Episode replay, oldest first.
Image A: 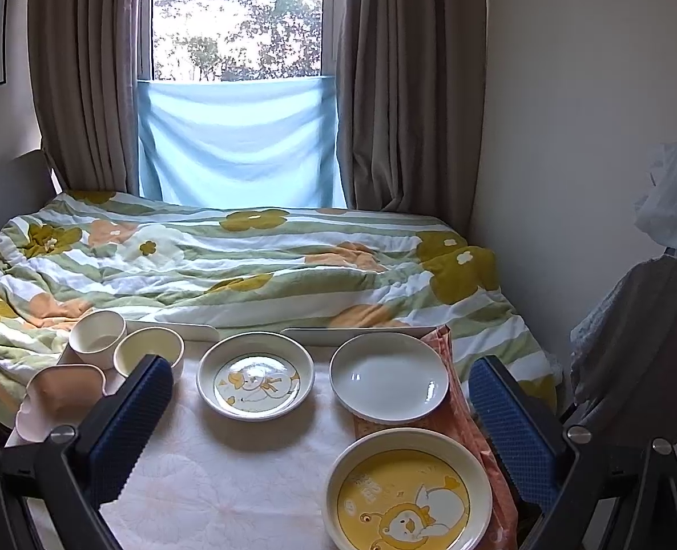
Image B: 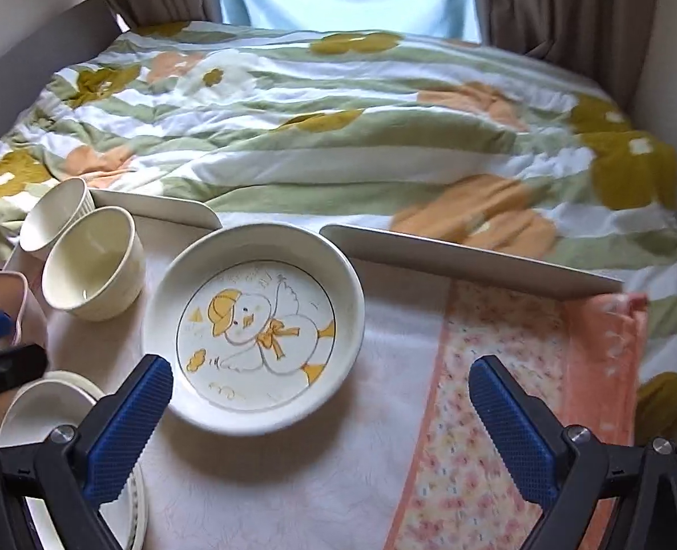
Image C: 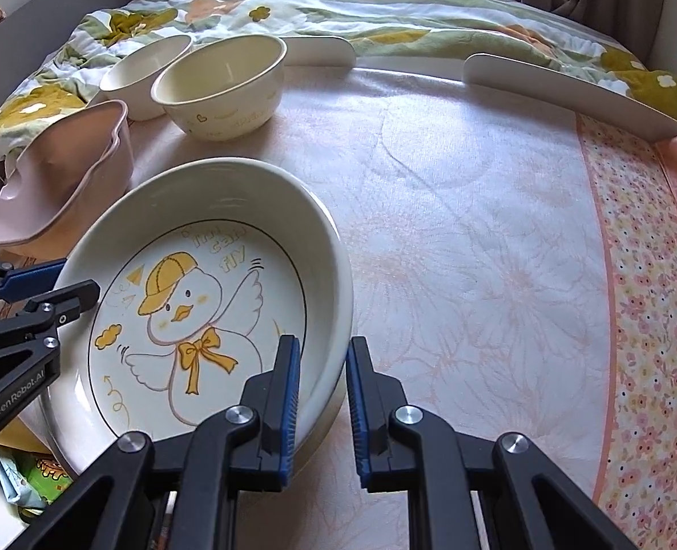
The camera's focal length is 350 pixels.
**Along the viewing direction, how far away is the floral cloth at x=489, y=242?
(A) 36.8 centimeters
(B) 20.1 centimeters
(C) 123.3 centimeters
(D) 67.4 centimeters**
B

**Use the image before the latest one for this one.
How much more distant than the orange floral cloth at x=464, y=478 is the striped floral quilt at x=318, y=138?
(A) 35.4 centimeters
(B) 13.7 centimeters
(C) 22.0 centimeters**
A

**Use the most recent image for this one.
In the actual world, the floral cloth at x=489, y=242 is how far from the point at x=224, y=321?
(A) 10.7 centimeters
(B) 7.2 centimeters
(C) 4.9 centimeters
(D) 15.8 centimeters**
D

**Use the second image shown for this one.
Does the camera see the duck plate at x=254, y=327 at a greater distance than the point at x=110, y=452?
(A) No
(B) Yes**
B

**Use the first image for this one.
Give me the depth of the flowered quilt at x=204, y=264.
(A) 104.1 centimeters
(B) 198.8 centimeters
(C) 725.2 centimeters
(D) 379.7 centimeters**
A

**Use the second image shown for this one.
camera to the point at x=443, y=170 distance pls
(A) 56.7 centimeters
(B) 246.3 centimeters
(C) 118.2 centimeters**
A

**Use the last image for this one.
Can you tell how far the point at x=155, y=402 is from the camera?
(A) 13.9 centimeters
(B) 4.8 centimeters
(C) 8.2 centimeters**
A

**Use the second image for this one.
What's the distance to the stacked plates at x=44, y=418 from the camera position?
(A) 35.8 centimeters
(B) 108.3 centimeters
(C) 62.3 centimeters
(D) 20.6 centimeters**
D

